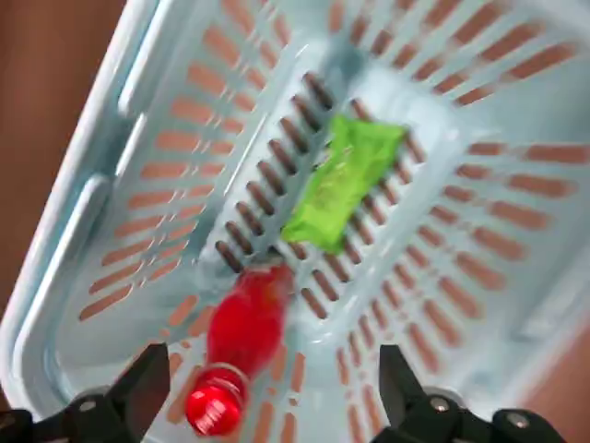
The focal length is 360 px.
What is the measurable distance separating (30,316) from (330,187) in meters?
0.213

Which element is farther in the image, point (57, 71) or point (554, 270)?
point (57, 71)

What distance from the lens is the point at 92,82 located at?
330 mm

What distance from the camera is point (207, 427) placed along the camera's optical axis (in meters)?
0.160

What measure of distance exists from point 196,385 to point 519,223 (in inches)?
7.39

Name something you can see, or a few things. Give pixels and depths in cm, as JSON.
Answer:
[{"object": "red cola bottle", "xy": [241, 325], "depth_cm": 21.3}, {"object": "green snack", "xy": [343, 180], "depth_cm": 29.1}]

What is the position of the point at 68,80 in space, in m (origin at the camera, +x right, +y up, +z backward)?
(-0.213, 0.133, -0.332)

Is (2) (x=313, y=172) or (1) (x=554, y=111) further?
(2) (x=313, y=172)

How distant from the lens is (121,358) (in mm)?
233

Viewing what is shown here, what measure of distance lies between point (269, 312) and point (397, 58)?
0.207 metres

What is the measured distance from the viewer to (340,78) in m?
0.308

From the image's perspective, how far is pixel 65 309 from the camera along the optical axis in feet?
0.625

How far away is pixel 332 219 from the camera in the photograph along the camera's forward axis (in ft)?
0.981

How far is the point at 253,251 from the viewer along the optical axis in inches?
13.60

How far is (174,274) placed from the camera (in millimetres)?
322

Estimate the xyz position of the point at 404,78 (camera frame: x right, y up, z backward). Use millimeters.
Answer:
(89, 119, -293)

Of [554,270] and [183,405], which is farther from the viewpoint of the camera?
[183,405]

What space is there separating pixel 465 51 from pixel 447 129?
0.104 metres
